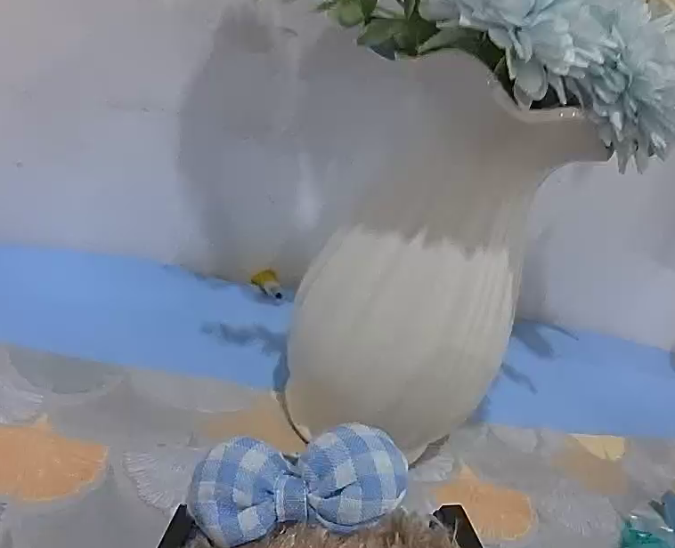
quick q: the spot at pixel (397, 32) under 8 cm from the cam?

No

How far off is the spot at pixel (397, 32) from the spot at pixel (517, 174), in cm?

6.2 cm

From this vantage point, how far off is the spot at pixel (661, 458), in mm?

331 mm

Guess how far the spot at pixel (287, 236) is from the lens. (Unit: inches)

14.0 in

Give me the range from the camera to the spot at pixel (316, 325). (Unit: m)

0.215 m

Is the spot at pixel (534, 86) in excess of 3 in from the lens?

Yes

